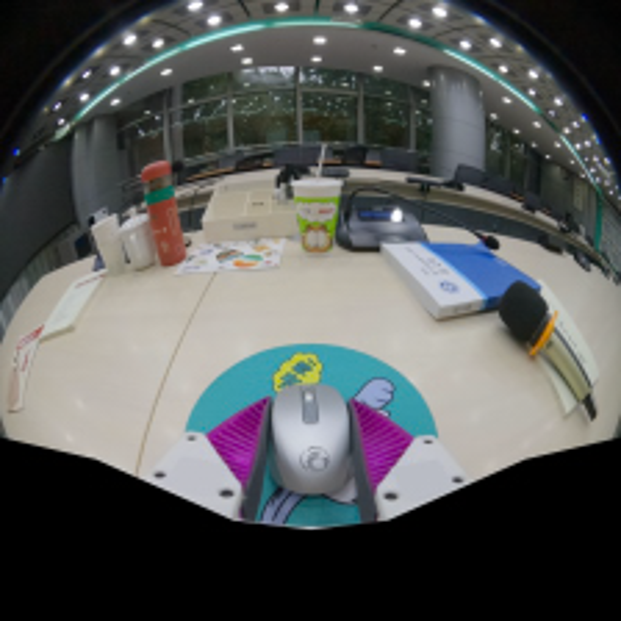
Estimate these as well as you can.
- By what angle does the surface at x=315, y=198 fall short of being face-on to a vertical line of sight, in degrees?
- About 89 deg
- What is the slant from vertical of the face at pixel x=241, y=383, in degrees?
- About 90 deg
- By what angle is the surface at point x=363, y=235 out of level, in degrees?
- About 30 deg
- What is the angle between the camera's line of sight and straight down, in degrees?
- About 52 deg
